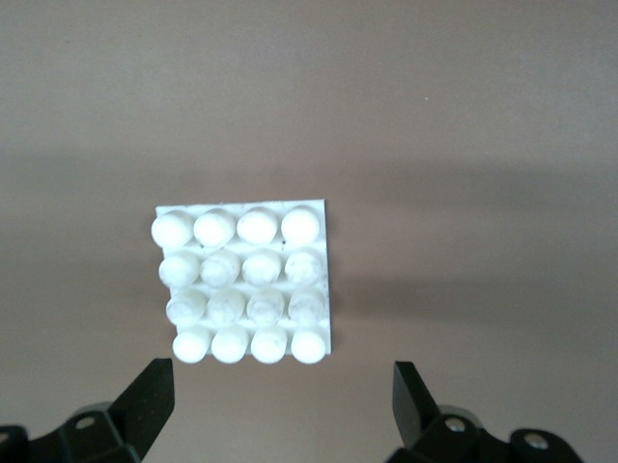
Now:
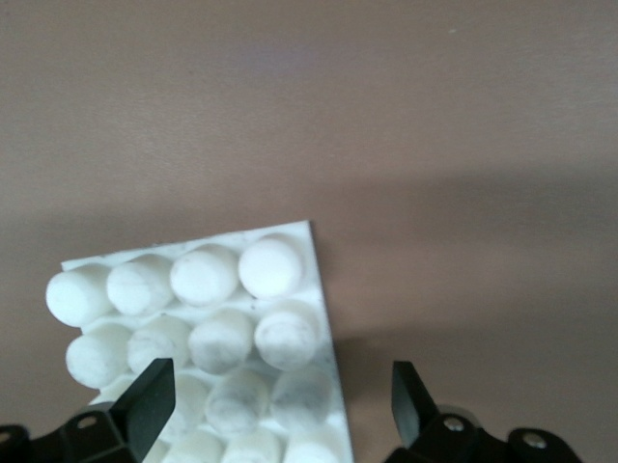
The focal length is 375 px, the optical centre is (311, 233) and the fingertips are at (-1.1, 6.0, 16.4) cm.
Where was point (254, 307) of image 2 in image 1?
[284, 249]
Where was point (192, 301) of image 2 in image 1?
[249, 241]
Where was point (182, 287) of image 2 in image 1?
[244, 232]
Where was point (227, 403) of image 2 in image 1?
[262, 305]
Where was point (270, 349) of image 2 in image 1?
[294, 274]
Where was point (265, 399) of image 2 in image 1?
[283, 306]
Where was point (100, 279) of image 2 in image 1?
[187, 221]
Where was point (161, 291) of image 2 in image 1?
[230, 233]
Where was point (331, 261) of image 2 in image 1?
[335, 226]
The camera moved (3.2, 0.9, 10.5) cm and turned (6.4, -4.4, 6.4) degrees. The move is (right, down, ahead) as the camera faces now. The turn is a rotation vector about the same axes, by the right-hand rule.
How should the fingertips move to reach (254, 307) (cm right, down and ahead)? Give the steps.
In image 1: (284, 249)
Lens distortion: small
With the camera's turn undone = (284, 249) rotated by (-6.4, 4.4, -6.4) degrees = (317, 293)
Parallax in x = 317 − 254 = 63 px
Pixels from centre = 317 − 311 = 6 px
Depth = (focal length × move right − pixels from centre × move ahead) ÷ parallax = (375 × 3.2 − 6 × 10.5) ÷ 63 = (1200 − 63) ÷ 63 = 1137 ÷ 63 = 18.0 cm
Right of the camera = (x − centre x) × depth ÷ focal length = (254 − 311) × 18.0 ÷ 375 = -2.7 cm
Down from the camera = (y − centre y) × depth ÷ focal length = (307 − 233) × 18.0 ÷ 375 = 3.6 cm
From the fingertips = (right, down, depth) − fingertips = (-2.7, 3.6, 18.0) − (-1.1, 6.0, 16.4) = (-1.6, -2.4, 1.6) cm
Would closing now pinch that exact spot? no
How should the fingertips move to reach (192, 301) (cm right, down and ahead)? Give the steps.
In image 1: (249, 241)
Lens distortion: small
With the camera's turn undone = (249, 241) rotated by (-6.4, 4.4, -6.4) degrees = (281, 288)
Parallax in x = 281 − 192 = 89 px
Pixels from centre = 281 − 311 = -30 px
Depth = (focal length × move right − pixels from centre × move ahead) ÷ parallax = (375 × 3.2 − (-30) × 10.5) ÷ 89 = (1200 − (-315)) ÷ 89 = 1515 ÷ 89 = 17.0 cm
Right of the camera = (x − centre x) × depth ÷ focal length = (192 − 311) × 17.0 ÷ 375 = -5.4 cm
Down from the camera = (y − centre y) × depth ÷ focal length = (301 − 233) × 17.0 ÷ 375 = 3.1 cm
From the fingertips = (right, down, depth) − fingertips = (-5.4, 3.1, 17.0) − (-1.1, 6.0, 16.4) = (-4.3, -2.9, 0.6) cm
Would closing now pinch that exact spot? no
